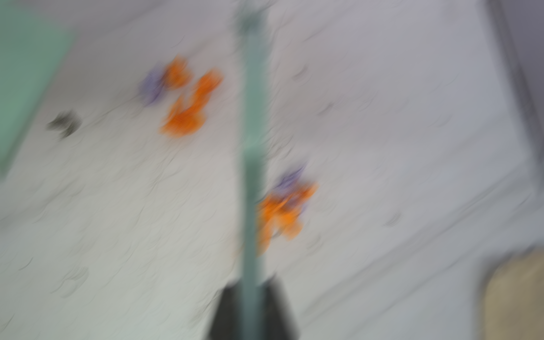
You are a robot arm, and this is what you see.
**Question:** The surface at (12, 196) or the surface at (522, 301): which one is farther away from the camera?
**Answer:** the surface at (522, 301)

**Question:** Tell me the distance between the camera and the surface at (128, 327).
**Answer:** ~264 mm

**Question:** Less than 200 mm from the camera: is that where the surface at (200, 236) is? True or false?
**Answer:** false

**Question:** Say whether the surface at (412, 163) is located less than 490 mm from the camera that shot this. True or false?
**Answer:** true

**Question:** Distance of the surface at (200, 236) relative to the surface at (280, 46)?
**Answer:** ~250 mm

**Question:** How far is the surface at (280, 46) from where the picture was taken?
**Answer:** ~342 mm

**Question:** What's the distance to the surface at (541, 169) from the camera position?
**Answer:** ~359 mm

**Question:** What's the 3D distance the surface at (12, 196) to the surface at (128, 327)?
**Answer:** ~190 mm

